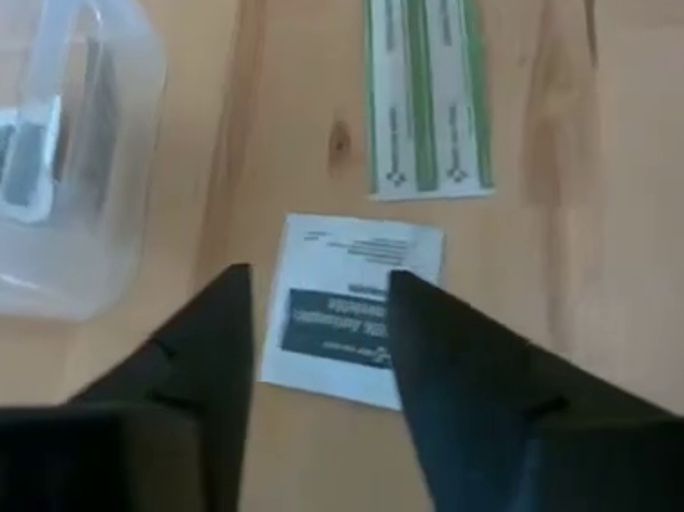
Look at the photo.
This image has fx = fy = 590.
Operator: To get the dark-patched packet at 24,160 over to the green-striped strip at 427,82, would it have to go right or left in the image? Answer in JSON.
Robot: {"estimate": "right"}
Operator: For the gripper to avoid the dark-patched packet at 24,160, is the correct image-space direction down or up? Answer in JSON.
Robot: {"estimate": "down"}
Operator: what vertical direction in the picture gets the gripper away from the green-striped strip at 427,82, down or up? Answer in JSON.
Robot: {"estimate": "down"}
